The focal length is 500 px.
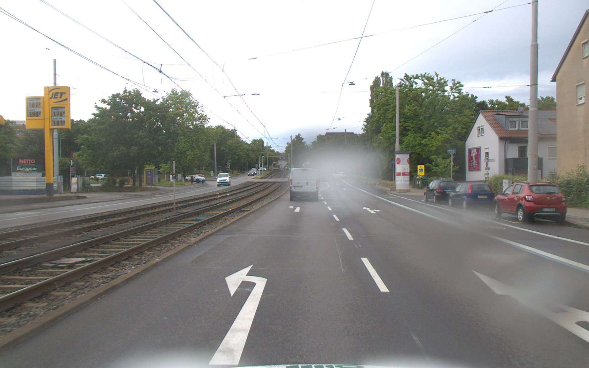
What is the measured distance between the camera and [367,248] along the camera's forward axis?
11.3 meters

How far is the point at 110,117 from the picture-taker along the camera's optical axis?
61.9m

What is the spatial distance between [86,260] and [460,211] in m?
20.0

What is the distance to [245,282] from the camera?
299 inches

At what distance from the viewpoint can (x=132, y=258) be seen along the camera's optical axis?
10003 millimetres

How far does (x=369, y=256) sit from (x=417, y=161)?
61.1 metres

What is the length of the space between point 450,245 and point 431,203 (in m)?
21.3

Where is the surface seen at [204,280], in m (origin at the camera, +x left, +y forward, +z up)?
(1.49, 7.78, -1.49)

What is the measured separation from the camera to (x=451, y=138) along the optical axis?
199 feet

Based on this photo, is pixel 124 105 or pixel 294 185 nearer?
pixel 294 185

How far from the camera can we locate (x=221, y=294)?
22.4ft

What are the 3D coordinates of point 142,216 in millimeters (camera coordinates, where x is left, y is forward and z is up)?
(6535, 20656, -1393)

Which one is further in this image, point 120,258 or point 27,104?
point 27,104

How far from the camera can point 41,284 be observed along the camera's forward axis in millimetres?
7598

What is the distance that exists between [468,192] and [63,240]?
2126 centimetres

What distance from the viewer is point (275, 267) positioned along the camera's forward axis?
8.81 m

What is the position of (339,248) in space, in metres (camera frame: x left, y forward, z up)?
(-0.93, 11.48, -1.49)

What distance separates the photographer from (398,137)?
56286 mm

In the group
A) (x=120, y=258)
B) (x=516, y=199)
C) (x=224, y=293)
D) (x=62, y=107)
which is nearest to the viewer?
(x=224, y=293)

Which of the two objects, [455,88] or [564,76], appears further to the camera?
[455,88]

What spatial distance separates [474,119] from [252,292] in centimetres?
6457

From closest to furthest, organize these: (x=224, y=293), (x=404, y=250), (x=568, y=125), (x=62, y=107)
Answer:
1. (x=224, y=293)
2. (x=404, y=250)
3. (x=568, y=125)
4. (x=62, y=107)

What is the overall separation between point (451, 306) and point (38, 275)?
22.0 feet
